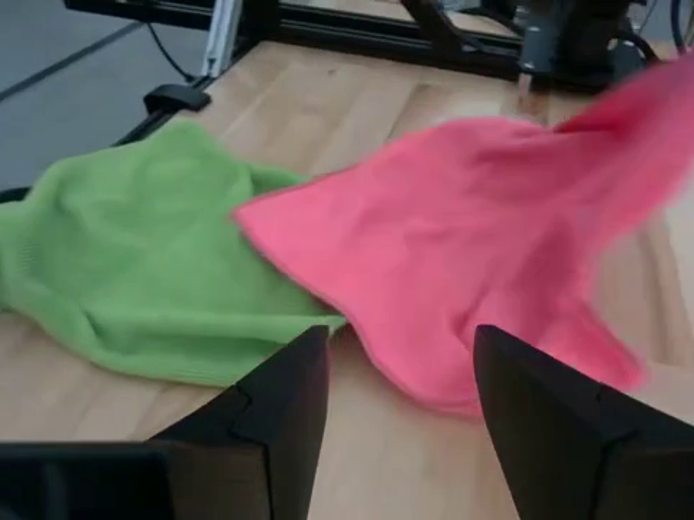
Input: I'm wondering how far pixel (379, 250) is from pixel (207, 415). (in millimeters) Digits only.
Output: 237
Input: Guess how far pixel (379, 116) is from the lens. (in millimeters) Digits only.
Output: 441
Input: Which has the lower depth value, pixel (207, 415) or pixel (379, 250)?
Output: pixel (207, 415)
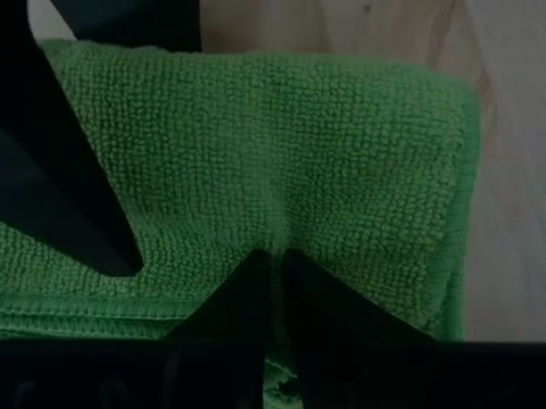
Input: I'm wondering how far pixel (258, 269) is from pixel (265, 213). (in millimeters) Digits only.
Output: 20
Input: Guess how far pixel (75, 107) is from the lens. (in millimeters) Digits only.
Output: 97
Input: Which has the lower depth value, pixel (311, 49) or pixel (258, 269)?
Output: pixel (258, 269)
